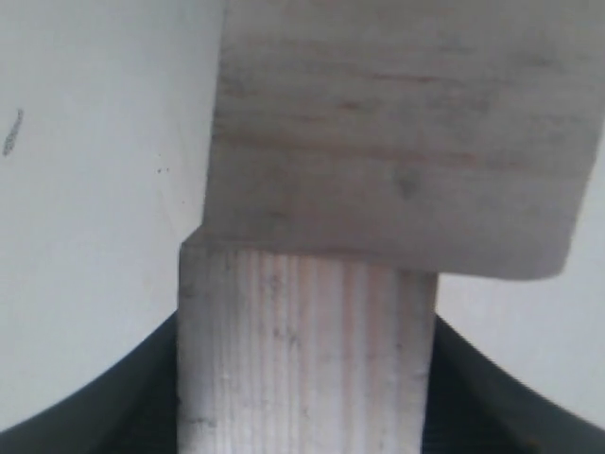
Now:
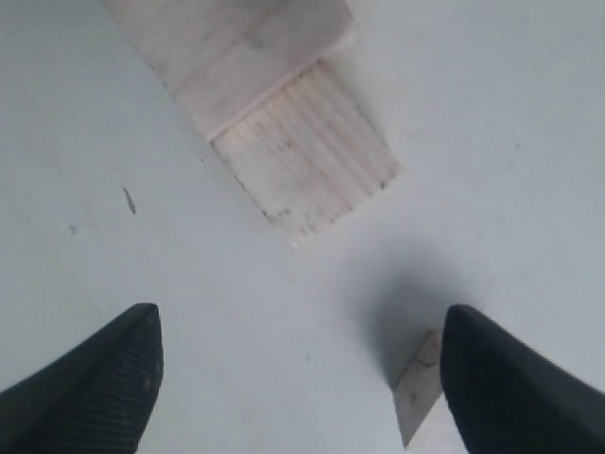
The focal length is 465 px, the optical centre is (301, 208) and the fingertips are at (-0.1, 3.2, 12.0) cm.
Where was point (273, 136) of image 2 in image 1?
[281, 308]
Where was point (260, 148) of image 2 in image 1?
[248, 306]
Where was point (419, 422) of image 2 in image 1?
out of view
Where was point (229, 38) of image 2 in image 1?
[378, 139]
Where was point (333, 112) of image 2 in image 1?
[391, 345]
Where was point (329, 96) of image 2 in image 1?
[404, 320]
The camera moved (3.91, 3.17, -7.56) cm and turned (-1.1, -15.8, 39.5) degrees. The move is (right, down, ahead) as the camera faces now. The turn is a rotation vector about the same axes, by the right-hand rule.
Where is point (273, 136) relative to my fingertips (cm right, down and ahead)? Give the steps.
In image 1: (281, 308)
Lens distortion: small
Corrected for the turn = (281, 308) rotated by (1.1, 15.8, -39.5) degrees = (470, 249)
Disparity in x = 470 - 273 = 197 px
Pixels from centre = 470 - 301 = 169 px
Depth = (focal length × move right - pixels from centre × move ahead) / disparity = (465 × 3.91 - 169 × (-7.56)) / 197 = (1818.15 - (-1277.64)) / 197 = 3095.79 / 197 = 15.7 cm
Right of the camera = (x - centre x) × depth / focal length = (273 - 301) × 15.7 / 465 = -0.9 cm
Down from the camera = (y - centre y) × depth / focal length = (136 - 208) × 15.7 / 465 = -2.4 cm
From the fingertips = (right, down, depth) - fingertips = (-0.9, -2.4, 15.7) - (-0.1, 3.2, 12.0) = (-0.8, -5.6, 3.7) cm
Would the fingertips close on that exact spot? no
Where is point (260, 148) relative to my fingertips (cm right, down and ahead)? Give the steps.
In image 1: (248, 306)
Lens distortion: small
Corrected for the turn = (248, 306) rotated by (1.1, 15.8, -39.5) degrees = (441, 268)
Disparity in x = 441 - 260 = 181 px
Pixels from centre = 441 - 301 = 140 px
Depth = (focal length × move right - pixels from centre × move ahead) / disparity = (465 × 3.91 - 140 × (-7.56)) / 181 = (1818.15 - (-1058.4)) / 181 = 2876.55 / 181 = 15.9 cm
Right of the camera = (x - centre x) × depth / focal length = (260 - 301) × 15.9 / 465 = -1.4 cm
Down from the camera = (y - centre y) × depth / focal length = (148 - 208) × 15.9 / 465 = -2.1 cm
From the fingertips = (right, down, depth) - fingertips = (-1.4, -2.1, 15.9) - (-0.1, 3.2, 12.0) = (-1.3, -5.3, 3.9) cm
Would the fingertips close on that exact spot? no
